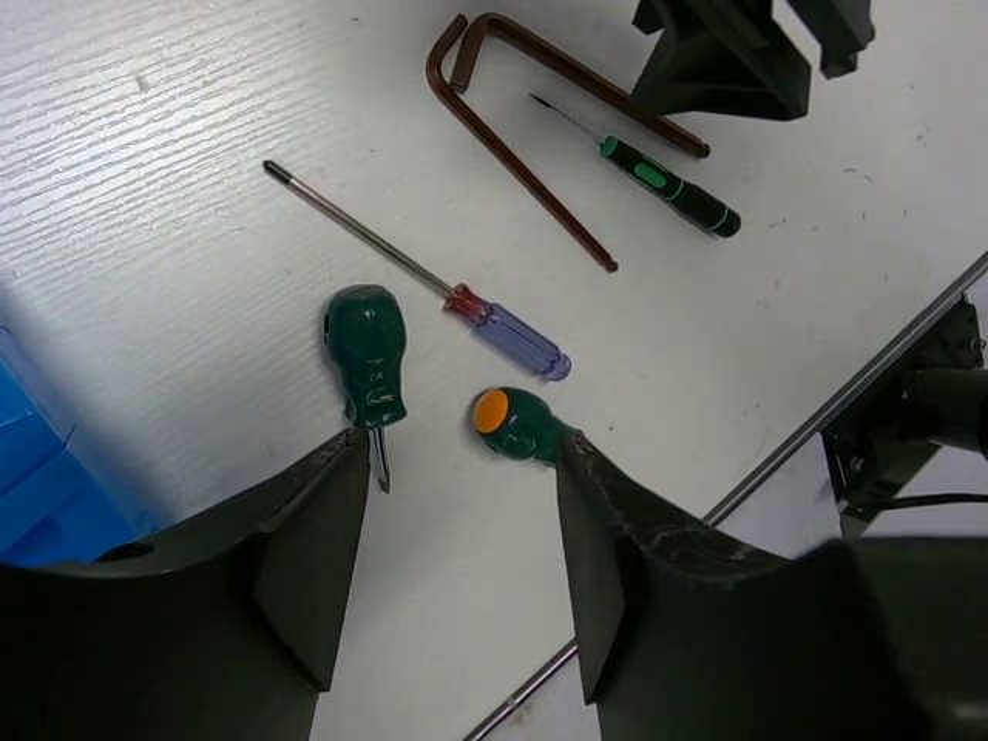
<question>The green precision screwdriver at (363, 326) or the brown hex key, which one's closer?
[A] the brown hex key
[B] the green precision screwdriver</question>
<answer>B</answer>
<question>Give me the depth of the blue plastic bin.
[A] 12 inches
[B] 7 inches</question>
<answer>B</answer>
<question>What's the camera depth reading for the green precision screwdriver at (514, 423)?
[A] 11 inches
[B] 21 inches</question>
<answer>A</answer>
